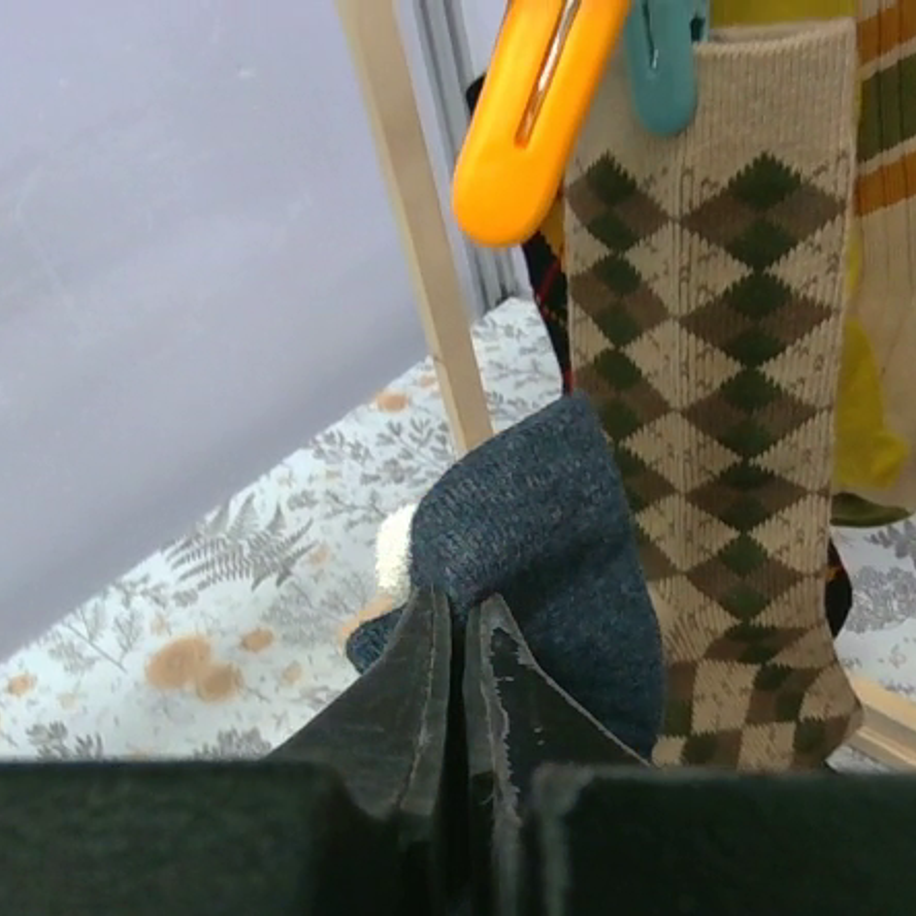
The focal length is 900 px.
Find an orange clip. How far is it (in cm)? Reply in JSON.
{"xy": [545, 118], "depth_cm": 12.3}
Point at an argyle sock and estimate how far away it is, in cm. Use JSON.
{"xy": [704, 207], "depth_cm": 21.2}
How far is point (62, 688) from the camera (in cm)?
60.7
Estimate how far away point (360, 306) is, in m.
0.81
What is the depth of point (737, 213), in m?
0.21
